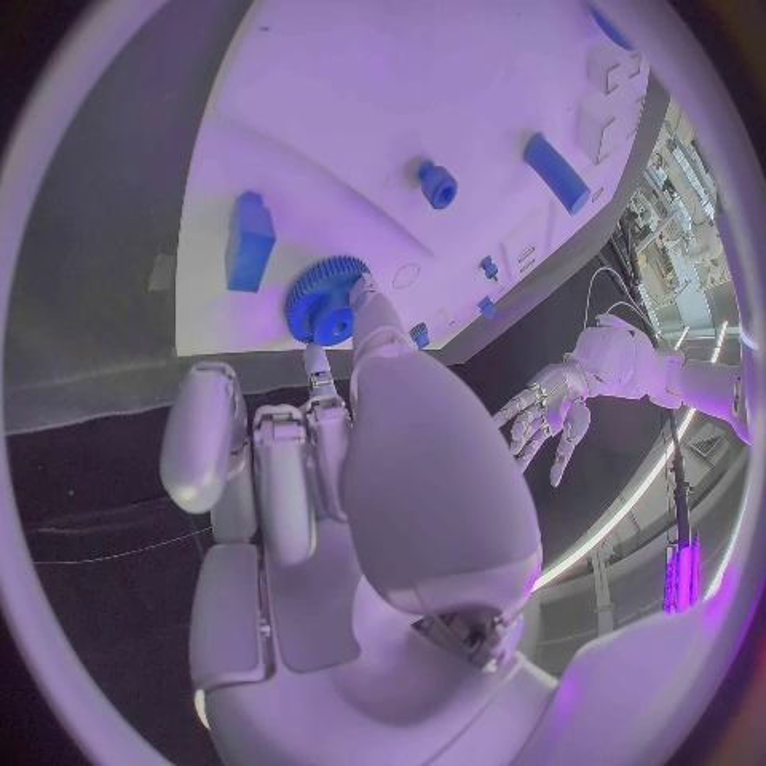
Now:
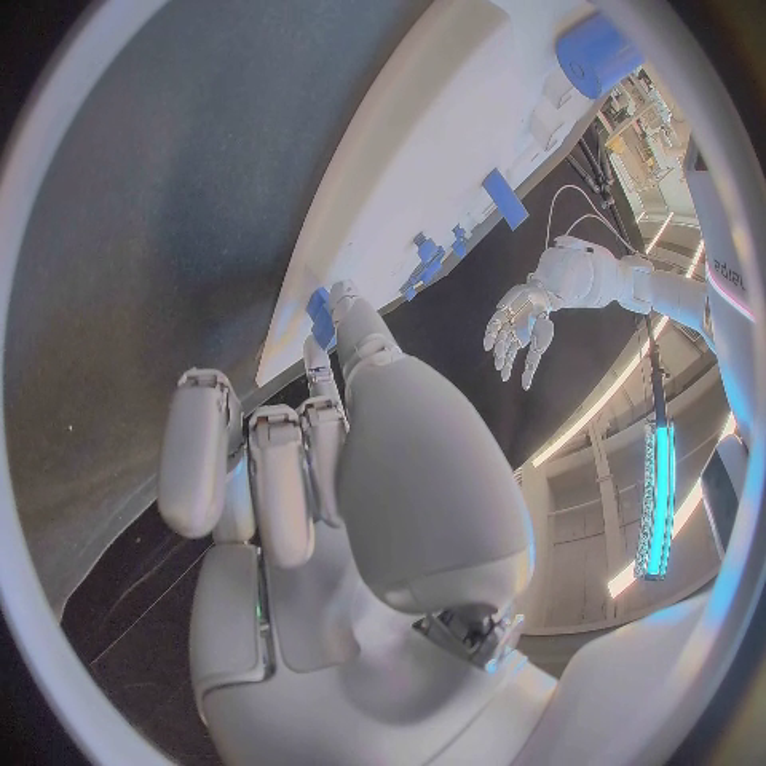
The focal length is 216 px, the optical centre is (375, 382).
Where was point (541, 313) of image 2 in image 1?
[577, 398]
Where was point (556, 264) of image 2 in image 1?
[597, 342]
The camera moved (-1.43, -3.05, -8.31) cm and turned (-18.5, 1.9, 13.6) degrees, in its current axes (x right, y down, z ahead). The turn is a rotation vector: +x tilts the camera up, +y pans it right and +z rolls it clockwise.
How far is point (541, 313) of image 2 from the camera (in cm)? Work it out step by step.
Match in image 1: (577, 398)
Lens distortion: too large to triangulate
Depth ≈ 31.7 cm
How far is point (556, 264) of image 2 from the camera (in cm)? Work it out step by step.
Match in image 1: (597, 342)
Lens distortion: too large to triangulate
Depth ≈ 28.4 cm
